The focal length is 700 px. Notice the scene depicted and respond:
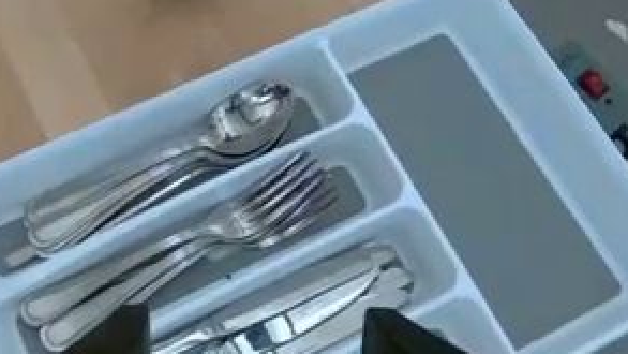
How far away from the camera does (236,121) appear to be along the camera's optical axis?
0.427m

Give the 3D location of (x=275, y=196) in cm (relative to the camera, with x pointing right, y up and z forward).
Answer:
(-2.5, -1.2, 42.5)

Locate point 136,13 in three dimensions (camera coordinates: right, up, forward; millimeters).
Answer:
(-127, 116, 484)

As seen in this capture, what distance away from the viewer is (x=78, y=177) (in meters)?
0.419

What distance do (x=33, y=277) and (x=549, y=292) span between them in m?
0.319

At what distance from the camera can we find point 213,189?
0.408 metres

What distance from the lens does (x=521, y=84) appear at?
488 mm

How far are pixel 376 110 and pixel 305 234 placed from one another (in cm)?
10.6

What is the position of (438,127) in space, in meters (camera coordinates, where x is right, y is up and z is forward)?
(0.081, 0.033, 0.491)

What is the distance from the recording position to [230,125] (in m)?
0.426

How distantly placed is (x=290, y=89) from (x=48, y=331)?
0.211m

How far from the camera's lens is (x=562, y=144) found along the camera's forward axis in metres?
0.478

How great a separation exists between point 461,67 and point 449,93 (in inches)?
0.91

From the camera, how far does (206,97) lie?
43.1 cm

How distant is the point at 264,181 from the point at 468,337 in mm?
147

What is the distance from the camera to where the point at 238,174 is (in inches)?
16.18

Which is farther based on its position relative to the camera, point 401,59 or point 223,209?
point 401,59

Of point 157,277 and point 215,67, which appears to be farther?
point 215,67

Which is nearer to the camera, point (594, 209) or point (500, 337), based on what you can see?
point (500, 337)

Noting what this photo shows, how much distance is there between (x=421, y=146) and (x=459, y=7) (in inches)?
3.93

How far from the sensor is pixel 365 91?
49.2 cm
